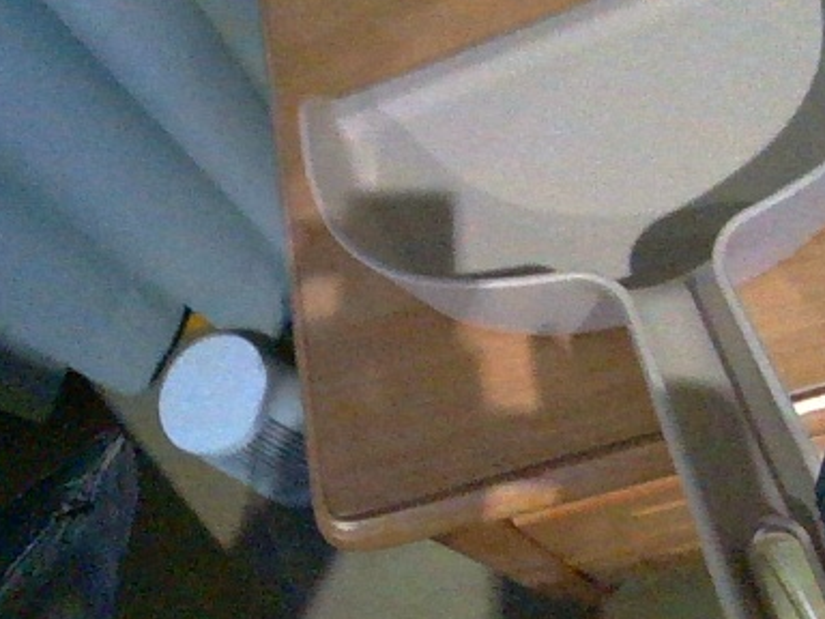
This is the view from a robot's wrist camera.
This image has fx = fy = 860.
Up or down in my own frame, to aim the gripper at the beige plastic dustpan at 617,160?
down
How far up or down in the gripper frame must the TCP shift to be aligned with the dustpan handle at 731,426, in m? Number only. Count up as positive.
-0.073
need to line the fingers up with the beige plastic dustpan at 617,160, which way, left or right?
right
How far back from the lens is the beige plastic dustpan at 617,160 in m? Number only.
0.350
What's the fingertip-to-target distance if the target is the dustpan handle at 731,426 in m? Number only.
0.145
